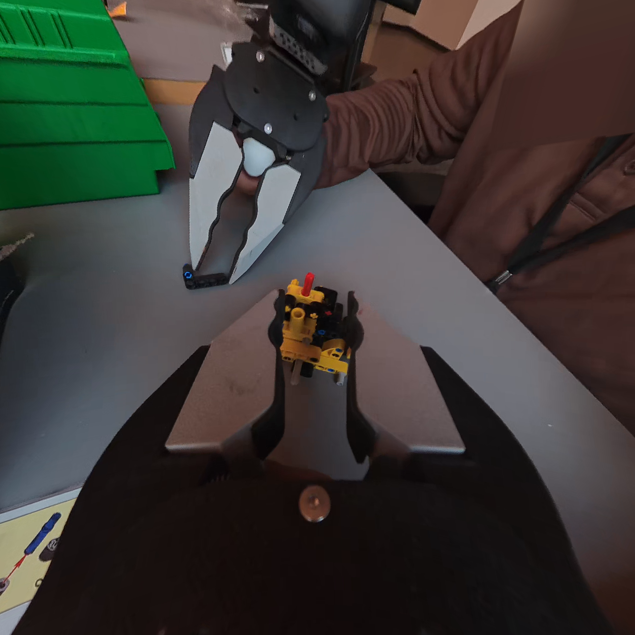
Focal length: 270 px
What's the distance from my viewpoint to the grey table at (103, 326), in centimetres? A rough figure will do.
18 cm
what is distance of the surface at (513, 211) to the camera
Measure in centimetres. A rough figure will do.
27 cm
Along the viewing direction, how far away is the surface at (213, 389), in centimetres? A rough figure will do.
8 cm
